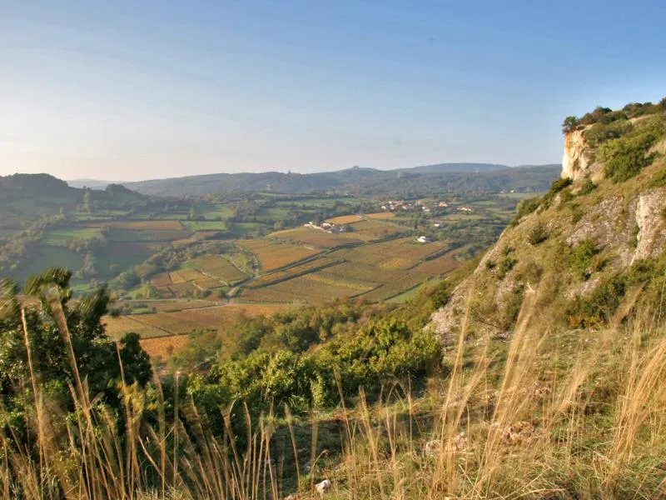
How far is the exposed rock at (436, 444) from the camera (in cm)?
337.1
